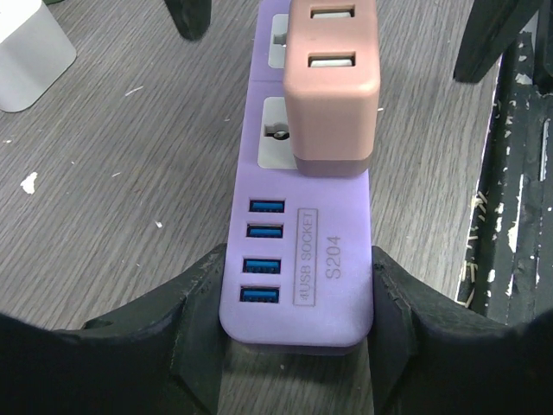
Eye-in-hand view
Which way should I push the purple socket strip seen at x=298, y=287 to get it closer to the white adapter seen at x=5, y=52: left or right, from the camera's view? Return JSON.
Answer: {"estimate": "left"}
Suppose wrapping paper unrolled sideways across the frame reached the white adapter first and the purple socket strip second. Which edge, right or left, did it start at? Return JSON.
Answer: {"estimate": "left"}
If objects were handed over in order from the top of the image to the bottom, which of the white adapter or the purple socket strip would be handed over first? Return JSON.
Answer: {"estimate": "the white adapter"}
